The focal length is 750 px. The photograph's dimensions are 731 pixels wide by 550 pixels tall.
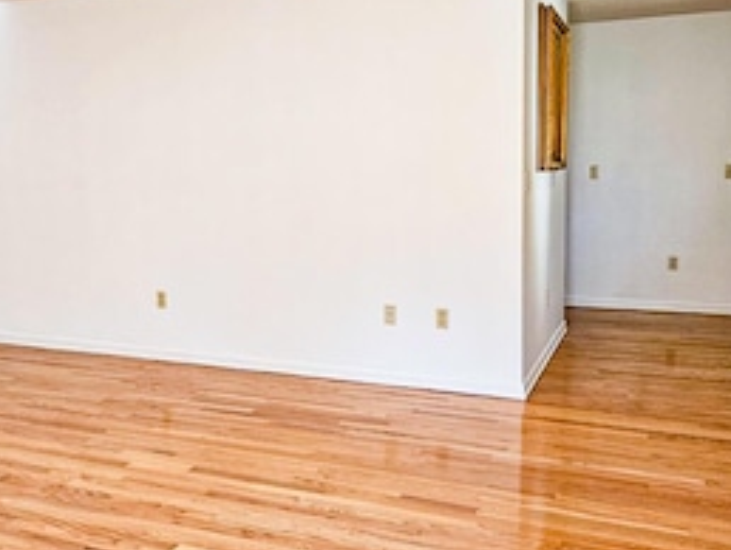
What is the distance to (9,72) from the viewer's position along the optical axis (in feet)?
16.4

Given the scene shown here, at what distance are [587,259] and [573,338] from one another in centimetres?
131

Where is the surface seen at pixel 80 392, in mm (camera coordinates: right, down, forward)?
(-1573, 635, 4193)

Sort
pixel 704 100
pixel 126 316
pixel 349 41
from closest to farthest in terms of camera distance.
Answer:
pixel 349 41 < pixel 126 316 < pixel 704 100

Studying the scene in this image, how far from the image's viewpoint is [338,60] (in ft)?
13.4

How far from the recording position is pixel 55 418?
12.4 ft

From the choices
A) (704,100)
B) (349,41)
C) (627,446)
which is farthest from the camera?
(704,100)

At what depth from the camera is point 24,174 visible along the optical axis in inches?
201

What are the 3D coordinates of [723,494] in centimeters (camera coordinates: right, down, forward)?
(133, 80, 284)

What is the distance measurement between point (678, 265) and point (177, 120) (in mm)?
4061

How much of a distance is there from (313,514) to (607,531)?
3.33 feet

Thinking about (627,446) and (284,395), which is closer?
(627,446)

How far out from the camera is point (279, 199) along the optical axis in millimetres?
4367

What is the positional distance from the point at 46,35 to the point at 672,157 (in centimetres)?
472

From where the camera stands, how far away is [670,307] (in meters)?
6.11

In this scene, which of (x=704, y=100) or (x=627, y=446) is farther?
(x=704, y=100)

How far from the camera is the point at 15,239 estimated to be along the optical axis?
523 cm

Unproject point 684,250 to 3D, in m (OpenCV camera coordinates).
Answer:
(2.56, -0.21, 6.03)

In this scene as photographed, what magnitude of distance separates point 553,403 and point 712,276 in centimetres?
285

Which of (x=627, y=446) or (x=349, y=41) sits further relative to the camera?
(x=349, y=41)

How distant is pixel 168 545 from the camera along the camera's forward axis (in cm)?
255

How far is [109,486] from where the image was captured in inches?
118

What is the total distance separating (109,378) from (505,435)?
237 centimetres
